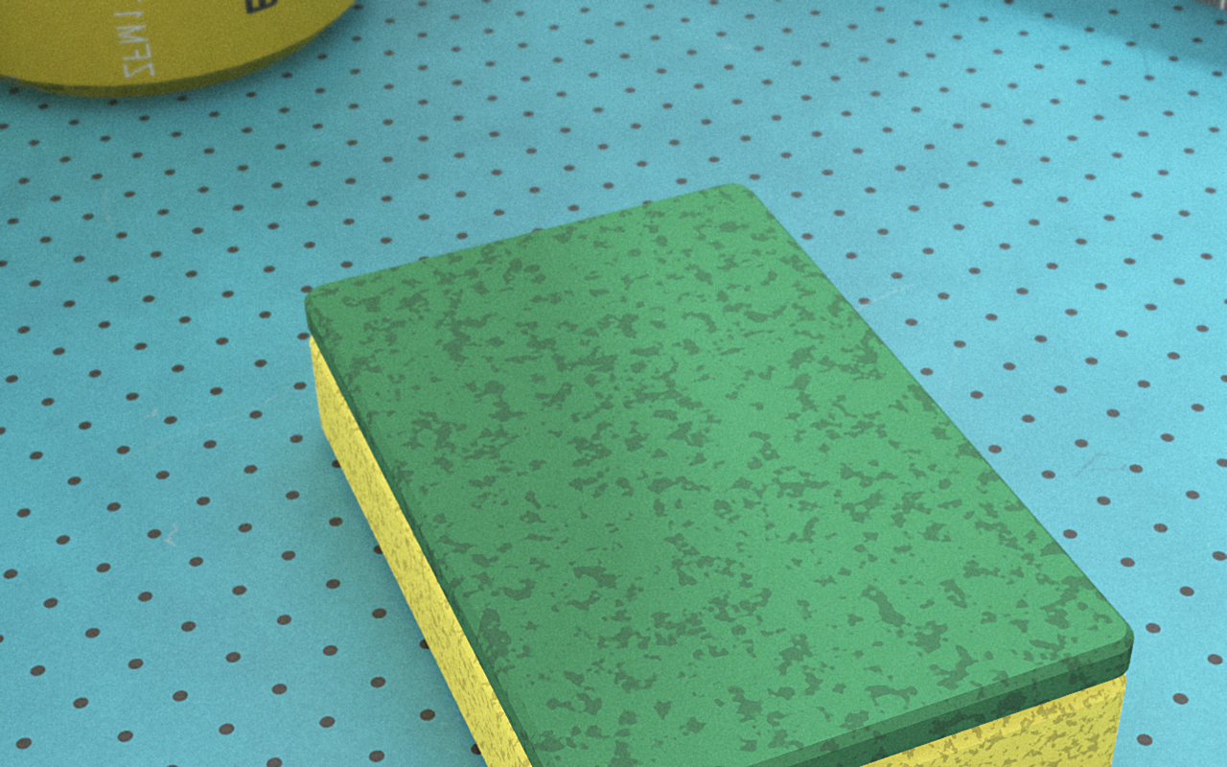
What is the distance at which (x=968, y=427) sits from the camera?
307 mm

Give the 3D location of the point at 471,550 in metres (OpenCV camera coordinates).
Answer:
(-0.017, 0.020, 0.252)

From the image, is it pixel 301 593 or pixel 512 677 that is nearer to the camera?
pixel 512 677

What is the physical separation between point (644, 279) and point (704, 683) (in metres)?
0.077

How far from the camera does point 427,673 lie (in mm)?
271

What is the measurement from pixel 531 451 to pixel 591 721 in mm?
47

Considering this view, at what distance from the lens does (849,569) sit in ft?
0.814

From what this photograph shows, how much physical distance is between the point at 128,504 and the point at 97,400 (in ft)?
0.083

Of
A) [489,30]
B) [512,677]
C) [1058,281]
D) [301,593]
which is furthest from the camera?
[489,30]

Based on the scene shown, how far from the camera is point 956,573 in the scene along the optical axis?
247 millimetres

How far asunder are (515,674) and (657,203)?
0.096m

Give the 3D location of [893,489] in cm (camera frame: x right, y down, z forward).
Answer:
(3.4, 1.3, 25.9)

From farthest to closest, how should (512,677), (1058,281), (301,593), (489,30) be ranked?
(489,30) > (1058,281) > (301,593) > (512,677)

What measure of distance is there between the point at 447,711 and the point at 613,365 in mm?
50

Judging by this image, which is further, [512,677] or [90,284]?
[90,284]

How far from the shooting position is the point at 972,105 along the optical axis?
1.239 feet

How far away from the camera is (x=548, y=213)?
1.160 ft

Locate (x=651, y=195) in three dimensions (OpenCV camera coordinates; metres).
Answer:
(0.006, -0.032, 0.357)

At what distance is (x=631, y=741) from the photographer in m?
0.228

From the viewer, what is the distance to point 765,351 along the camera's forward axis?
0.282 meters

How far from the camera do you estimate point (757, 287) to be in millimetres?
293

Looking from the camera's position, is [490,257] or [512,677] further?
[490,257]
